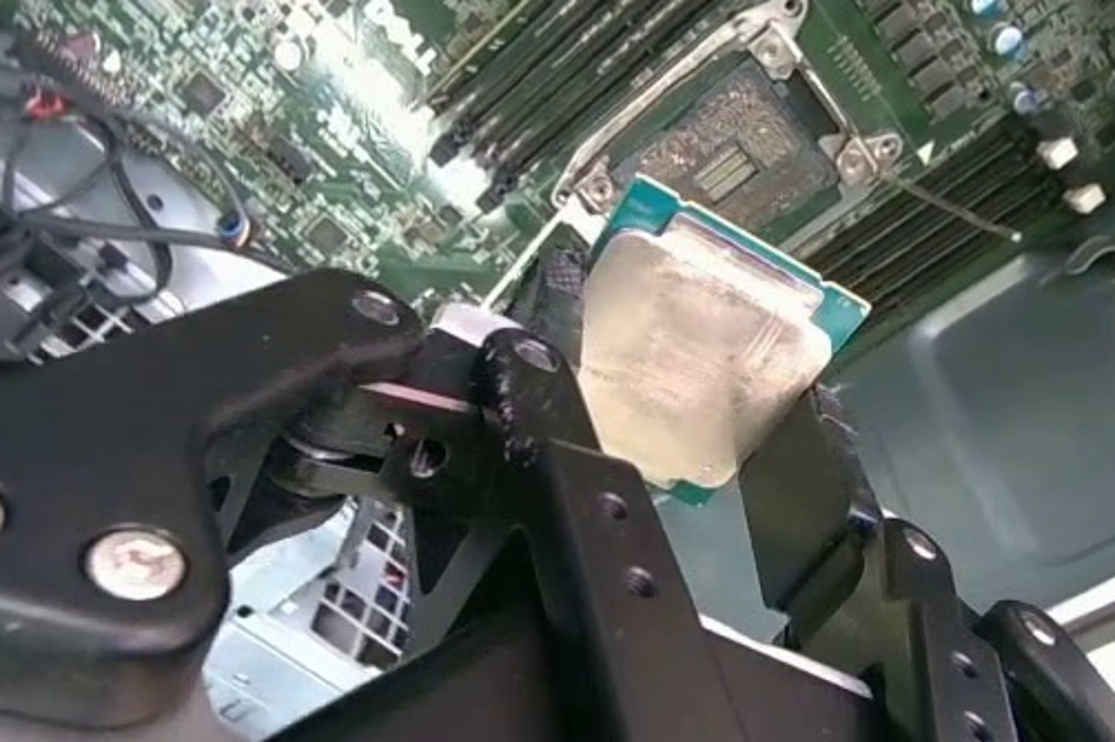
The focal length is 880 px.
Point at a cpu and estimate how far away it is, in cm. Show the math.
Position in the image: (694, 366)
Edges: (584, 290), (787, 408)
Apparent size = √((787 − 584)² + (408 − 290)²) = 235 px
True size ≈ 4.1 cm
Depth = focal length × true size ÷ apparent size = 880 × 4.1 ÷ 235 = 15.4 cm
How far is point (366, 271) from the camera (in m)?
0.320
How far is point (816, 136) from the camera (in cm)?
28.5
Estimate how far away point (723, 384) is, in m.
0.149
